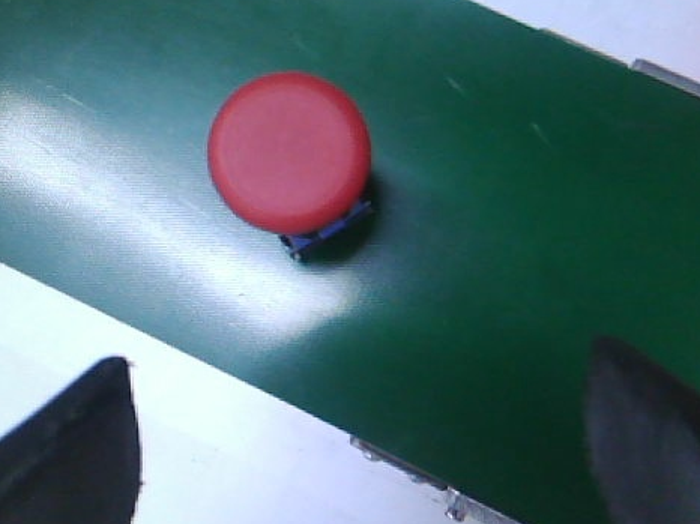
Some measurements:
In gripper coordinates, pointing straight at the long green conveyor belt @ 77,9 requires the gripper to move up.
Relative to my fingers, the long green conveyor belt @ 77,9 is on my left.
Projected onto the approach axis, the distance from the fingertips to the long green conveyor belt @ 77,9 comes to 16.6 centimeters.
